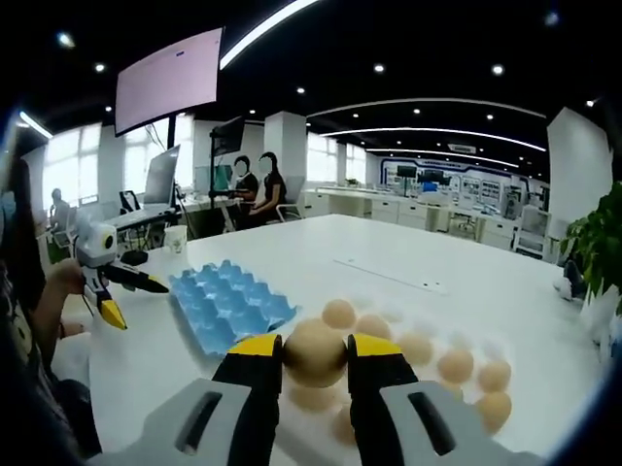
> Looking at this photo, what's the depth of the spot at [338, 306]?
24.4 centimetres from the camera.
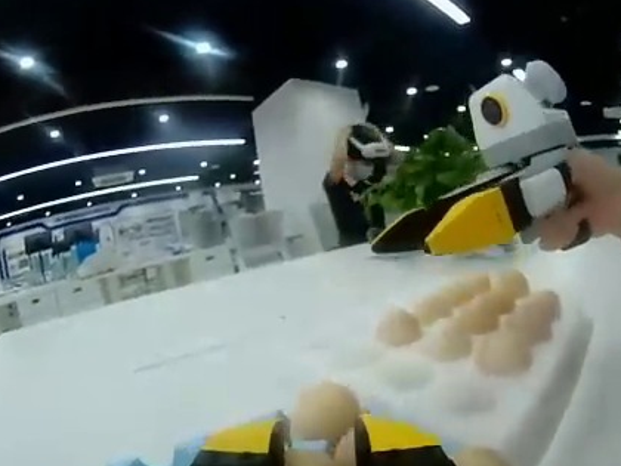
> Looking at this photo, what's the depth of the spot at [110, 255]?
253.7 centimetres from the camera.
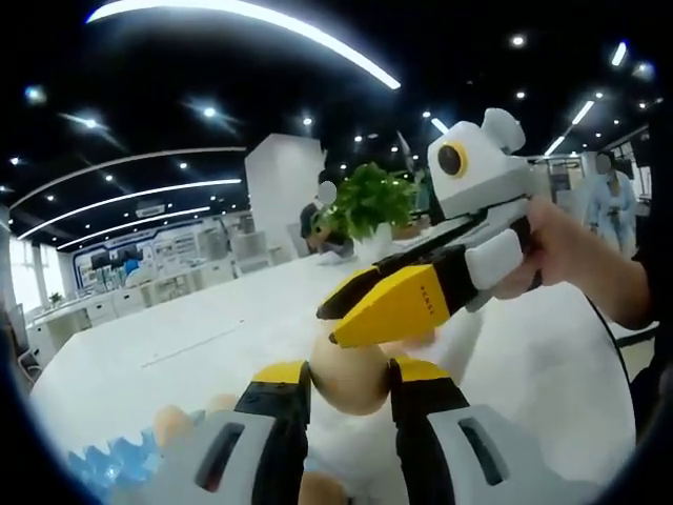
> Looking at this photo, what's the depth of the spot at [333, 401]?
9.5 centimetres from the camera.
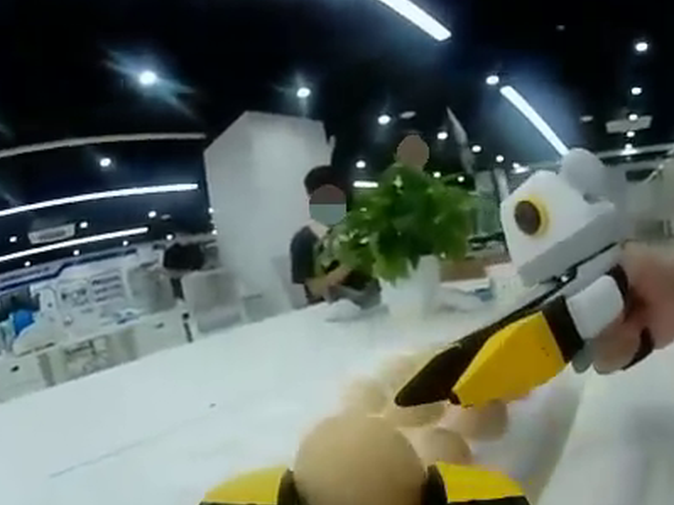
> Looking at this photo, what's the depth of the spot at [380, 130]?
458.6 centimetres from the camera.
